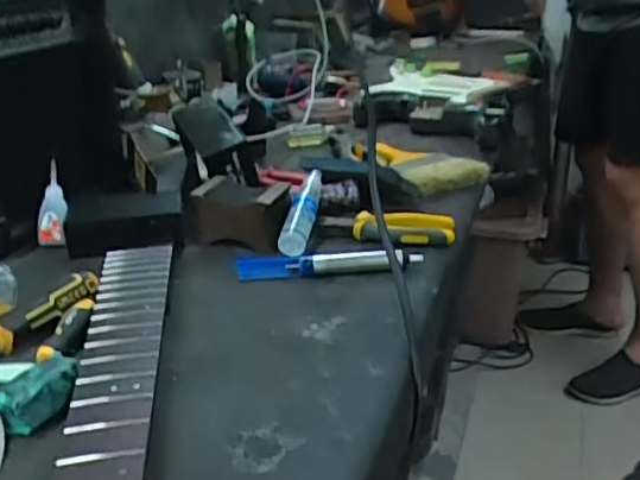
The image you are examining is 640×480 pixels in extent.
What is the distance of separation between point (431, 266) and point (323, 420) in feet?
0.79

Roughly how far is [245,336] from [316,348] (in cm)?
6.1

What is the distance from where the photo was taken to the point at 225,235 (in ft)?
2.36

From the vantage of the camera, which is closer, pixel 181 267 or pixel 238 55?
pixel 181 267

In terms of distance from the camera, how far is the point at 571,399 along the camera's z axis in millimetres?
1670

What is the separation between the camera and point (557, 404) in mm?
1658

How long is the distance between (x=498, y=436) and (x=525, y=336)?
1.268ft

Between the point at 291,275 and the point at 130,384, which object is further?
the point at 291,275

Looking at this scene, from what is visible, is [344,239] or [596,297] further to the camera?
[596,297]

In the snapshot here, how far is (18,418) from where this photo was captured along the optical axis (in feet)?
1.47

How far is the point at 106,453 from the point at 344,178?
1.515 ft

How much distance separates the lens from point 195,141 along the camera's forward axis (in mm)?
826

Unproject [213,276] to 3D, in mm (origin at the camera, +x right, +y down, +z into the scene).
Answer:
(-104, 35, 661)

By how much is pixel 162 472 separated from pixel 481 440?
127.5 centimetres

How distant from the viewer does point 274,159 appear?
107.2cm

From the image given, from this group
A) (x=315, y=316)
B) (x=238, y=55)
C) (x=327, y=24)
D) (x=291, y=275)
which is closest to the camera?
(x=315, y=316)

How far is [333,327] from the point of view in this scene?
0.57 metres

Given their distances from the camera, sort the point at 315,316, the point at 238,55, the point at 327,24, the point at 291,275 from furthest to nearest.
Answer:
the point at 327,24 > the point at 238,55 > the point at 291,275 > the point at 315,316

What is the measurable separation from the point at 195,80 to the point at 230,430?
2.825ft

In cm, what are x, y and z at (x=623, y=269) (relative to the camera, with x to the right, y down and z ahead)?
(99.2, 9.5, 220.2)

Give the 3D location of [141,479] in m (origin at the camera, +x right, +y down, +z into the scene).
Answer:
(-0.101, 0.136, 0.385)

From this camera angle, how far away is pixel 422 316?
584 mm

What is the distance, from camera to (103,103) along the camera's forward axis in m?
0.88
